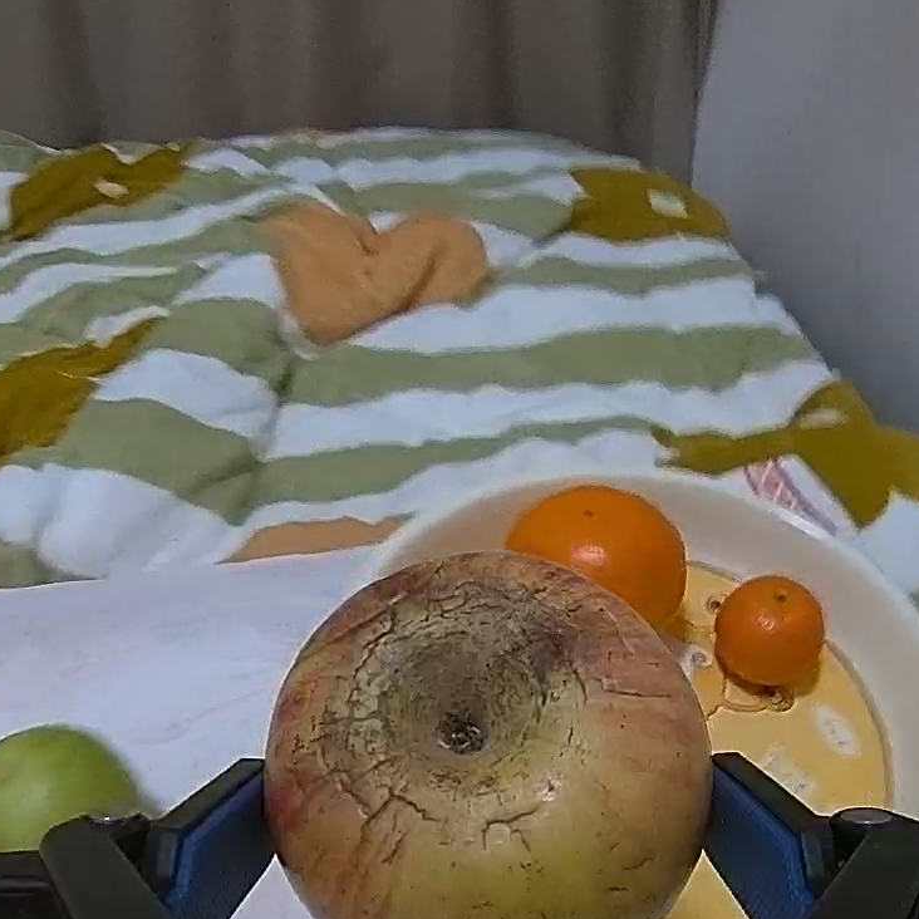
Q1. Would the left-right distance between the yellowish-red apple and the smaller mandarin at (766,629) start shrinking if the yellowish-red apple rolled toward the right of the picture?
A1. yes

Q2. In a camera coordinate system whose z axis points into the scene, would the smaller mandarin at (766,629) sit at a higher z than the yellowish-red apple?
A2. yes

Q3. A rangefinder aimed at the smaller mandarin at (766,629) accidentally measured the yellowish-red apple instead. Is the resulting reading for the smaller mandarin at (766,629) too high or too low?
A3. too low

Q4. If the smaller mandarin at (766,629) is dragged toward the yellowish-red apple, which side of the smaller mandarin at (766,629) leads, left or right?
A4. left

